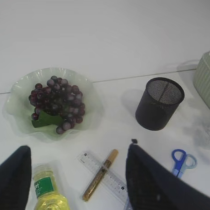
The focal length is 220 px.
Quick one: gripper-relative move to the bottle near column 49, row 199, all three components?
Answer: left by 4.7 centimetres, down by 22.7 centimetres, forward by 20.2 centimetres
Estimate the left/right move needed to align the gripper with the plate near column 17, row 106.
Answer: left by 14.1 centimetres
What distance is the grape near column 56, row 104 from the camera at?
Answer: 52.6 centimetres
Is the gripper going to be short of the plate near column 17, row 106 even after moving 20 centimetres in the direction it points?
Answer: yes
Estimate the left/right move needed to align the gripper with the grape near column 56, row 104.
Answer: left by 4.7 centimetres
